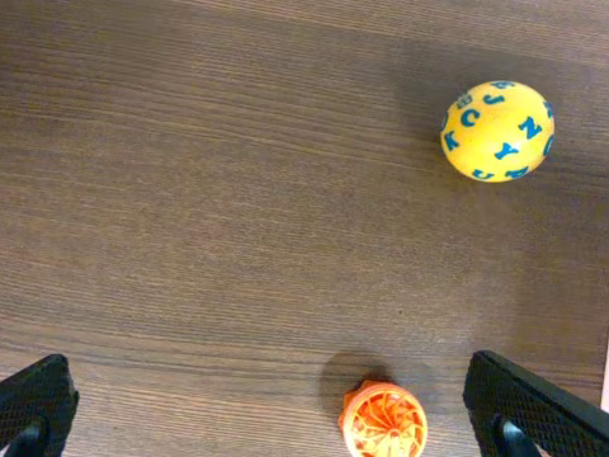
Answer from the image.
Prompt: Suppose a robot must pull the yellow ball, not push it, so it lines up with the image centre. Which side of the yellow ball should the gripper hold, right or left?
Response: Left.

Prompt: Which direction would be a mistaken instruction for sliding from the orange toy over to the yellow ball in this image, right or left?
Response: Left.

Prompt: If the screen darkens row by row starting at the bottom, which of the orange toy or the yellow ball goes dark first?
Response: The orange toy.

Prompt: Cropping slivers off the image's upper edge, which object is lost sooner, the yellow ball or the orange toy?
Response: The yellow ball.

